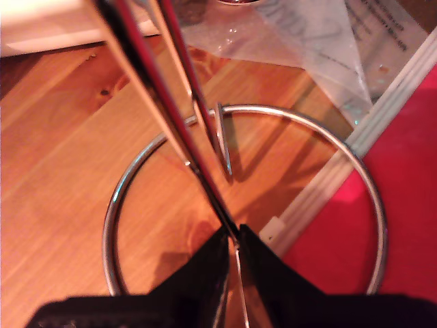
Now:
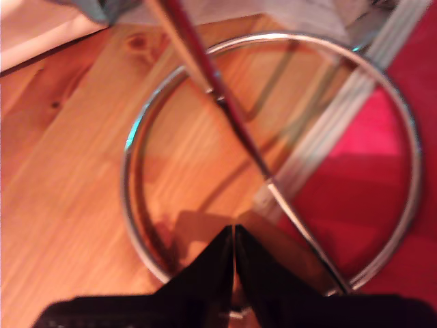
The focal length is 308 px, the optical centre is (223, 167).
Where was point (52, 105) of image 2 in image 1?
[102, 92]
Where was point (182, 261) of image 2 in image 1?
hidden
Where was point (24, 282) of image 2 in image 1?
[48, 258]
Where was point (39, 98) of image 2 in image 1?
[88, 82]
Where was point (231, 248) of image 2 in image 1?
on the gripper
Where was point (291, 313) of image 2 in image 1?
on the gripper
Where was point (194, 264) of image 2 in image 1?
on the gripper
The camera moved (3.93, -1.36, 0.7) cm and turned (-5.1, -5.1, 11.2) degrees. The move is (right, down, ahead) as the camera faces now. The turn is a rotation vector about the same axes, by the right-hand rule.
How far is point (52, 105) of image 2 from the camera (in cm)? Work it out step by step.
Match in image 1: (102, 92)
Lens distortion: small
Corrected for the turn = (102, 92) rotated by (5.1, 5.1, -11.2) degrees = (116, 88)
Disparity in x = 116 - 52 = 64 px
Pixels from centre = 116 - 223 = -107 px
Depth = (focal length * move right - pixels from centre * move ahead) / disparity = (308 * 3.93 - (-107) * 0.7) / 64 = (1210.44 - (-74.9)) / 64 = 1285.34 / 64 = 20.1 cm
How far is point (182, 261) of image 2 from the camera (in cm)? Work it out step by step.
Match in image 1: hidden, so can't triangulate
Depth by eye: about 13.9 cm
